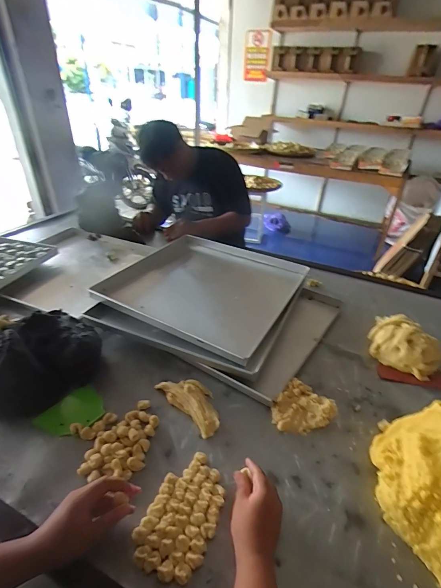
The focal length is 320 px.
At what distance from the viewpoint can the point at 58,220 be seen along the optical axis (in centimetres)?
147.5

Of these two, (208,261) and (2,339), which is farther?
(208,261)

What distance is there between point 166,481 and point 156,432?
107 mm

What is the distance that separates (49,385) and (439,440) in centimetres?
73.4

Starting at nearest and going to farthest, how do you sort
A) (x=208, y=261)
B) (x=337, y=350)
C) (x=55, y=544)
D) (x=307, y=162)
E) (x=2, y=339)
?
(x=55, y=544) < (x=2, y=339) < (x=337, y=350) < (x=208, y=261) < (x=307, y=162)

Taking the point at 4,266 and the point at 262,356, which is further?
the point at 4,266

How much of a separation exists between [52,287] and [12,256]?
180 mm

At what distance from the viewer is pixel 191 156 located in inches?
55.43

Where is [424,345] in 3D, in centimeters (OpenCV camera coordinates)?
(50.1, 12.8, 75.6)

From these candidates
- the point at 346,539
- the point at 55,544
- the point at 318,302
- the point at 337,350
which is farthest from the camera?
the point at 318,302

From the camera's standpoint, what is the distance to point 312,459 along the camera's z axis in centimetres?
57.1

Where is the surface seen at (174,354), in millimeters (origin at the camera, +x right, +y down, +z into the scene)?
(-110, 148, 758)

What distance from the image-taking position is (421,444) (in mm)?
492

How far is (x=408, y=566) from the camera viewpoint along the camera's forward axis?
43.1 cm

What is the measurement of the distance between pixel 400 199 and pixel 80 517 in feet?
9.210

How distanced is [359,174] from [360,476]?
2372 millimetres

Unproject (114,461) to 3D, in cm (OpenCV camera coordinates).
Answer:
(-18.6, 29.4, 53.5)

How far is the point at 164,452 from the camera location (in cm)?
57.8

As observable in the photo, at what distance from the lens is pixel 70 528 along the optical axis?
40.9cm

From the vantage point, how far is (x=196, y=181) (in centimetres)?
147.2

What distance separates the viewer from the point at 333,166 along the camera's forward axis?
2.507 meters

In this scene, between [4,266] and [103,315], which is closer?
[103,315]

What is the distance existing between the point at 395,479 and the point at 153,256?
86.5 centimetres
